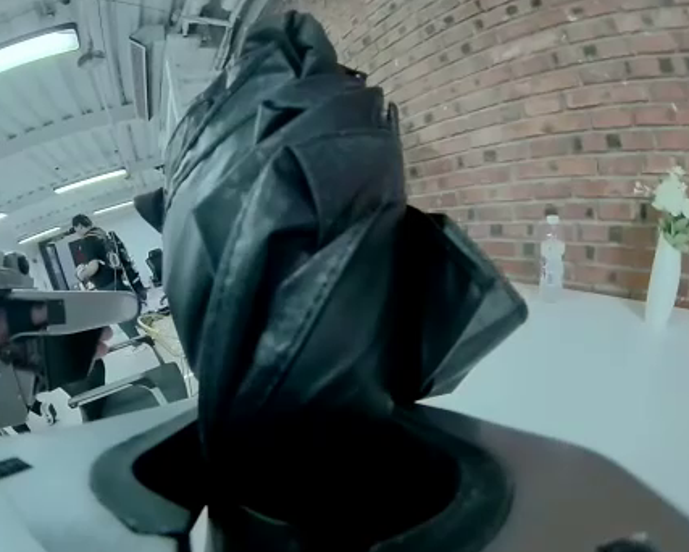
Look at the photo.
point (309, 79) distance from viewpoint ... 7.3 cm
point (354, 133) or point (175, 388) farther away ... Point (175, 388)
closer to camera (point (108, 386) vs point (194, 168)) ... Point (194, 168)
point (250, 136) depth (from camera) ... 6.9 cm
